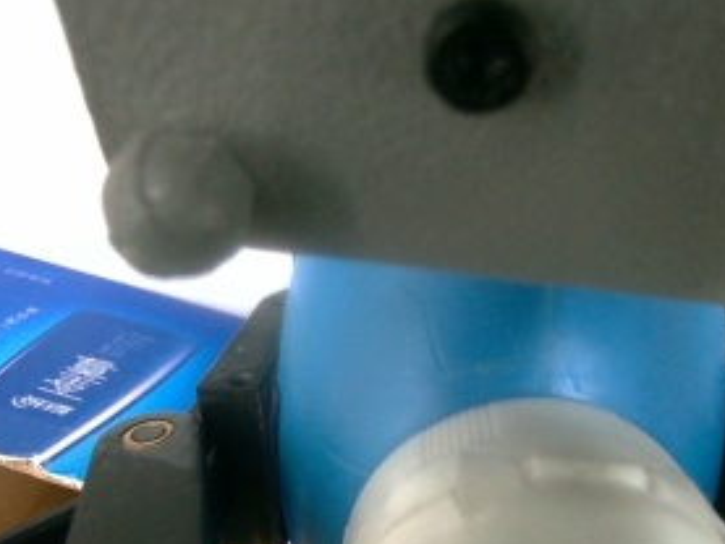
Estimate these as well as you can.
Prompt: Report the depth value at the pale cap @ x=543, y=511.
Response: 48 mm, roughly.

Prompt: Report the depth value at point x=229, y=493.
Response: 78 mm, roughly.

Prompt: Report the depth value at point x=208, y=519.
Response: 58 mm, roughly.

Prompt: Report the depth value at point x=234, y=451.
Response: 76 mm, roughly.

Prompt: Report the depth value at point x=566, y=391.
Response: 63 mm, roughly.

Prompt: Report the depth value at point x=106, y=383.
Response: 259 mm, roughly.

